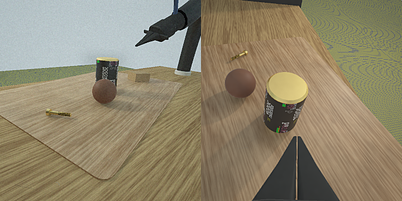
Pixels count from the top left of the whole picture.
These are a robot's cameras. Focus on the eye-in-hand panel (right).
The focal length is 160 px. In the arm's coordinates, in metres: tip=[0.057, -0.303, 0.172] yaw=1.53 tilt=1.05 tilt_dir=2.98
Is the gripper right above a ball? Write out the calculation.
Ball: pixel (240, 83)
Going straight down, the gripper lands at: (279, 175)
Offset right in the image ≈ -0.101 m
Offset up in the image ≈ 0.149 m
Image right, in the arm's axes = (cos(yaw), sin(yaw)) = (cos(1.53), sin(1.53)) = (0.041, 0.999)
Image up, in the arm's axes = (-sin(yaw), cos(yaw)) = (-0.999, 0.041)
Move = offset right × image right + offset up × image up = -0.101 × (0.041, 0.999) + 0.149 × (-0.999, 0.041) = (-0.153, -0.095) m
New position = tip + move = (0.057, -0.303) + (-0.153, -0.095) = (-0.096, -0.398) m
Length of the move = √((-0.153)² + (-0.095)²) = 0.180 m
Lined up (within 0.02 m)? 0.180 ≥ 0.02, so no
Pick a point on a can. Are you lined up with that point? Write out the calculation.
Can: pixel (283, 101)
Going straight down, the gripper lands at: (279, 175)
Offset right in the image ≈ -0.014 m (measured in the arm's xy plane; from this camera angle, the point appears right of the landing spot)
Offset up in the image ≈ 0.078 m
Image right, in the arm's axes = (cos(yaw), sin(yaw)) = (cos(1.53), sin(1.53)) = (0.041, 0.999)
Image up, in the arm's axes = (-sin(yaw), cos(yaw)) = (-0.999, 0.041)
Move = offset right × image right + offset up × image up = -0.014 × (0.041, 0.999) + 0.078 × (-0.999, 0.041) = (-0.078, -0.011) m
New position = tip + move = (0.057, -0.303) + (-0.078, -0.011) = (-0.021, -0.314) m
Length of the move = √((-0.078)² + (-0.011)²) = 0.079 m
Lined up (within 0.02 m)? 0.079 ≥ 0.02, so no
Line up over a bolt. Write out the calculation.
Bolt: pixel (239, 54)
Going straight down, the gripper lands at: (279, 175)
Offset right in the image ≈ -0.143 m
Offset up in the image ≈ 0.300 m
Image right, in the arm's axes = (cos(yaw), sin(yaw)) = (cos(1.53), sin(1.53)) = (0.041, 0.999)
Image up, in the arm's axes = (-sin(yaw), cos(yaw)) = (-0.999, 0.041)
Move = offset right × image right + offset up × image up = -0.143 × (0.041, 0.999) + 0.300 × (-0.999, 0.041) = (-0.306, -0.131) m
New position = tip + move = (0.057, -0.303) + (-0.306, -0.131) = (-0.249, -0.434) m
Length of the move = √((-0.306)² + (-0.131)²) = 0.333 m
Lined up already (within 0.02 m)? 0.333 ≥ 0.02, so no
